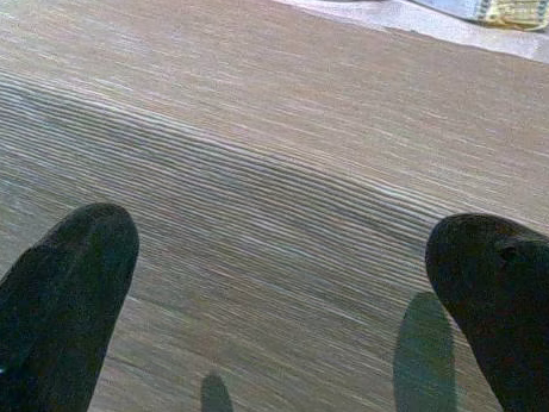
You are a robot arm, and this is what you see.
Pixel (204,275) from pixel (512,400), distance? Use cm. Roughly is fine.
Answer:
roughly 10 cm
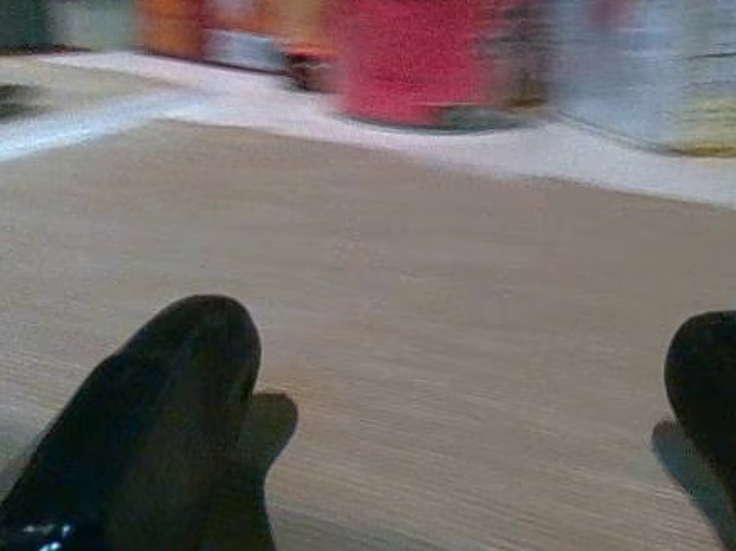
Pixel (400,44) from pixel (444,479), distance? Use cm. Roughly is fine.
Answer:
roughly 29 cm
